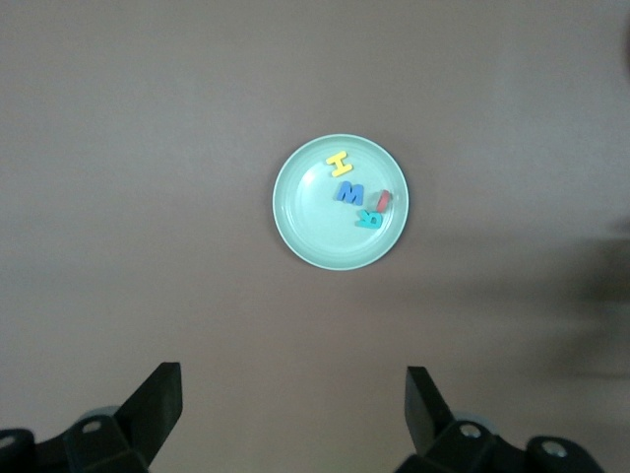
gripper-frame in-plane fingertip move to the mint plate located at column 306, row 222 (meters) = left 0.008; up 0.053
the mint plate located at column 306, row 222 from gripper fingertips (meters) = 0.436
